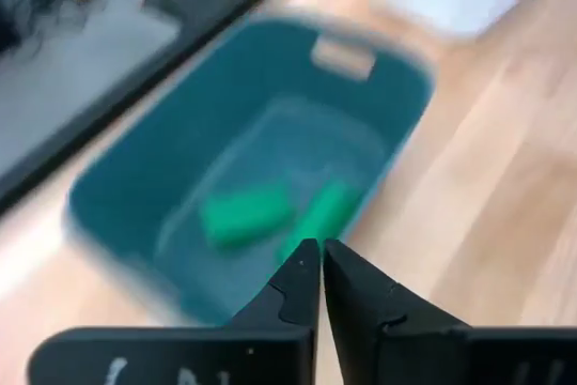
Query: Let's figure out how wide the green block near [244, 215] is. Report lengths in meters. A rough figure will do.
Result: About 0.04 m
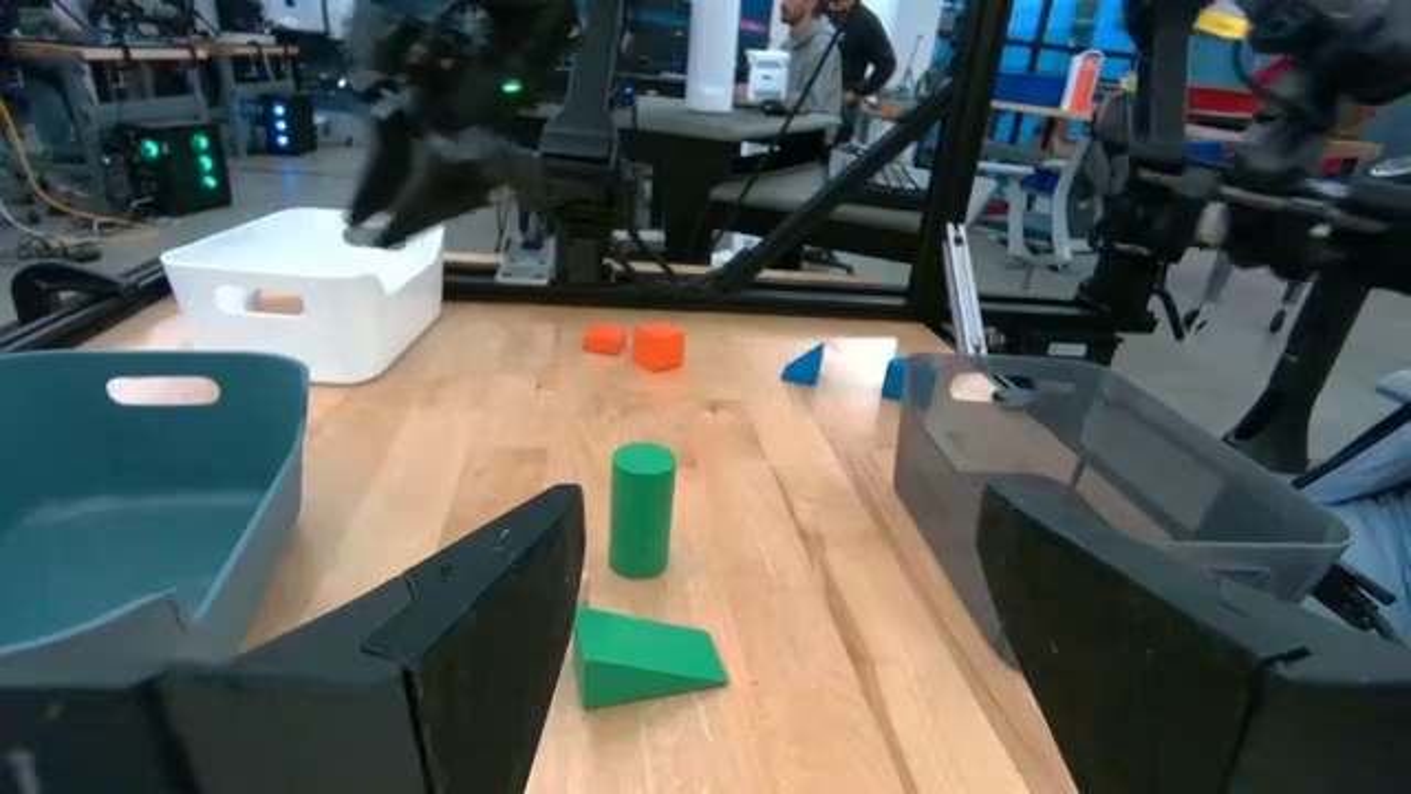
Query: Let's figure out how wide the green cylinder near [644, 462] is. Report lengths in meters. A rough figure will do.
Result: About 0.03 m
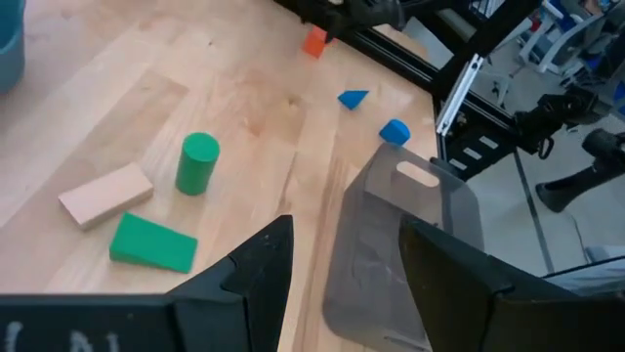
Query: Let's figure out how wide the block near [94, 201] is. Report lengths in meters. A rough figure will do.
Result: About 0.03 m
